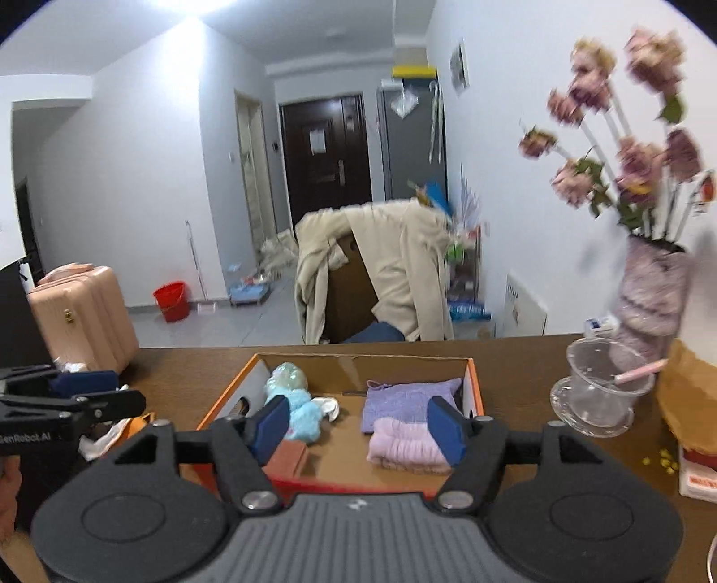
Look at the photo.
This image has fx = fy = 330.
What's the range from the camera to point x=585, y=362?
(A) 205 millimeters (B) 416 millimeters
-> (B)
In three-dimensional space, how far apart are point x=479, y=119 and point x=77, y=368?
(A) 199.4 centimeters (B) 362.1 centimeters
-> (A)
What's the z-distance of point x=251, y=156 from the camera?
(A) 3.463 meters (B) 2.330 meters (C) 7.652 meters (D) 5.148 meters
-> (A)
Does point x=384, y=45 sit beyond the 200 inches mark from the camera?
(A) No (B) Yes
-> (A)
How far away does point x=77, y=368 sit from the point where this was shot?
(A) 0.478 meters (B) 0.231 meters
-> (A)
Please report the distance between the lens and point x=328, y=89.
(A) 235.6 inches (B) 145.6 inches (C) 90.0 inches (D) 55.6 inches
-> (B)
